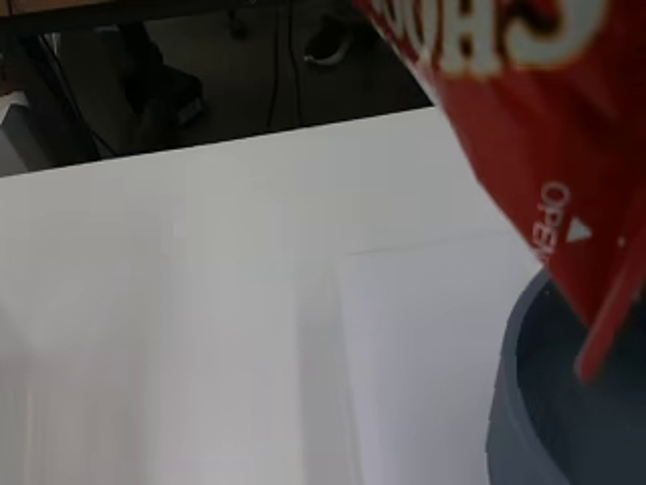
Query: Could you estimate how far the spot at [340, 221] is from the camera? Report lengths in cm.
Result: 44.4 cm
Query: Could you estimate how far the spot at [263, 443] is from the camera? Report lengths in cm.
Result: 34.8 cm
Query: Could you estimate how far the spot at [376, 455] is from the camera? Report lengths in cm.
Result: 28.3 cm
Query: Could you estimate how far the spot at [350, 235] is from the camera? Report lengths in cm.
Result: 43.5 cm
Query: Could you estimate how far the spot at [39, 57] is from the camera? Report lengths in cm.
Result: 104.5 cm
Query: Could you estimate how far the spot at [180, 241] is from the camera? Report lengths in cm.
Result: 45.3 cm
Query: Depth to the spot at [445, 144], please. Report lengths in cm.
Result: 47.9 cm
